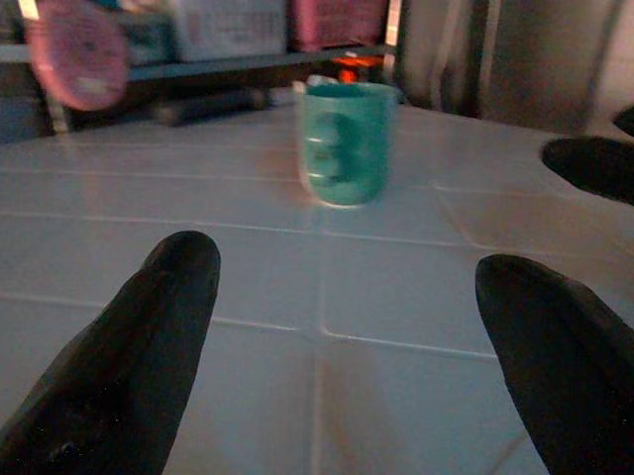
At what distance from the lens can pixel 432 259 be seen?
0.260 metres

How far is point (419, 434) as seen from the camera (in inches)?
5.97

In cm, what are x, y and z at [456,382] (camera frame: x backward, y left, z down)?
(-17.2, -5.8, 6.3)

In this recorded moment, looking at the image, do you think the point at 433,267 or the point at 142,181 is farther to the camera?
the point at 142,181

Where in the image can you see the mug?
(344, 142)

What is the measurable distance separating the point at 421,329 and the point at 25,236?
12.20 inches

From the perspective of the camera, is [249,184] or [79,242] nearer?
[79,242]

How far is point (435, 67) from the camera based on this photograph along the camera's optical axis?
35.90 inches

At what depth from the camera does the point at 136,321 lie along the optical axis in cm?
6.6

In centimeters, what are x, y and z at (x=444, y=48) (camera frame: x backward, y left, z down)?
(-88.3, -27.2, -41.0)

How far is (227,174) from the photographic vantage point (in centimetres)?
41.3

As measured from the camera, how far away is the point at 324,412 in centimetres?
16.3

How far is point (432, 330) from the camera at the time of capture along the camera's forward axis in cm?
20.2

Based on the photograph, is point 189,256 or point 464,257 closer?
point 189,256

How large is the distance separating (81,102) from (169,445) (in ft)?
2.006

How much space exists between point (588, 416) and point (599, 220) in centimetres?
29.5

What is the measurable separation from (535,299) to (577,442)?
25 mm

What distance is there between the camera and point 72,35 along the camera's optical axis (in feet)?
1.759
